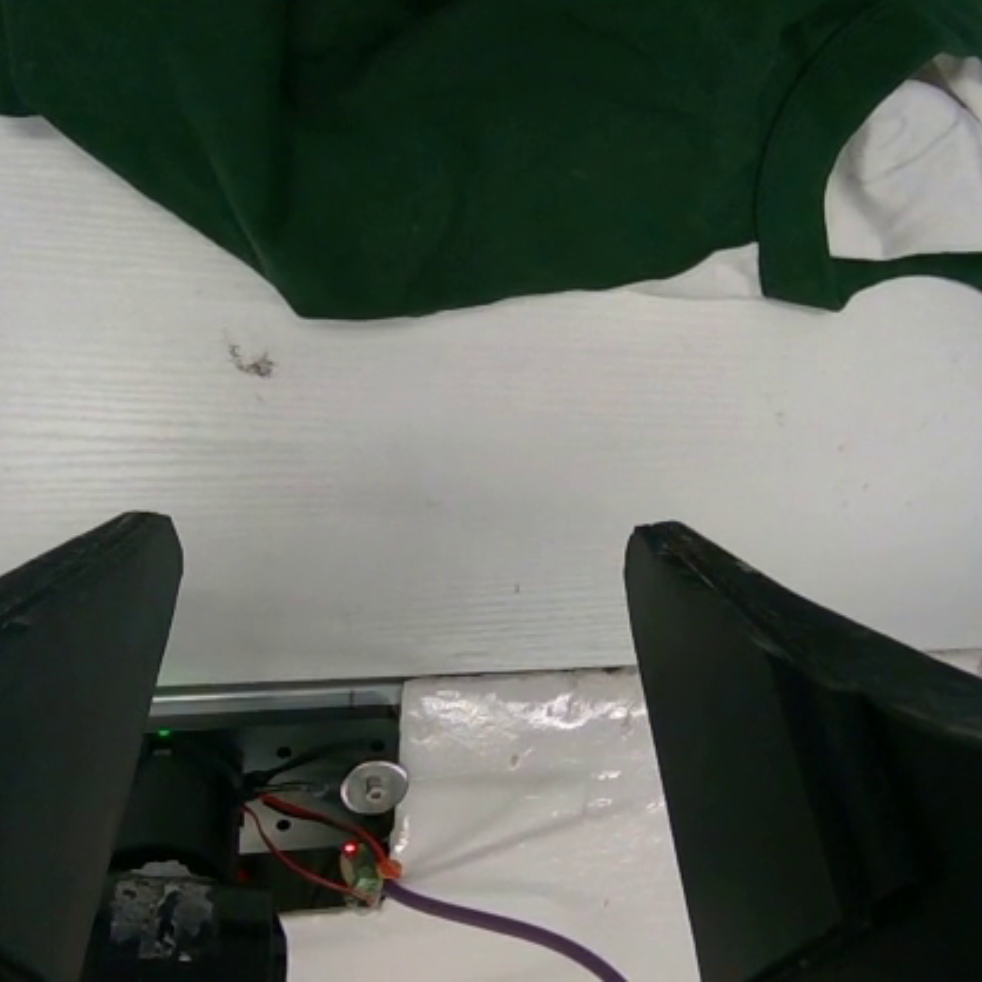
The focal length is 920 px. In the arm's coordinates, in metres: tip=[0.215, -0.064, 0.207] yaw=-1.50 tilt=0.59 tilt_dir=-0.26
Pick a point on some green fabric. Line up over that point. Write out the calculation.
Green fabric: pixel (433, 83)
Going straight down, the gripper lands at: (313, 327)
Offset right in the picture ≈ 0.034 m
Offset up in the picture ≈ 0.074 m
Picture right, in the arm's axes = (cos(yaw), sin(yaw)) = (cos(-1.50), sin(-1.50)) = (0.071, -0.997)
Picture up, in the arm's axes = (-sin(yaw), cos(yaw)) = (0.997, 0.071)
Move = offset right × picture right + offset up × picture up = 0.034 × (0.071, -0.997) + 0.074 × (0.997, 0.071) = (0.076, -0.029) m
New position = tip + move = (0.215, -0.064) + (0.076, -0.029) = (0.291, -0.093) m
Length of the move = √(0.076² + (-0.029)²) = 0.081 m
Lined up before moving (within 0.02 m)? 0.081 ≥ 0.02, so no
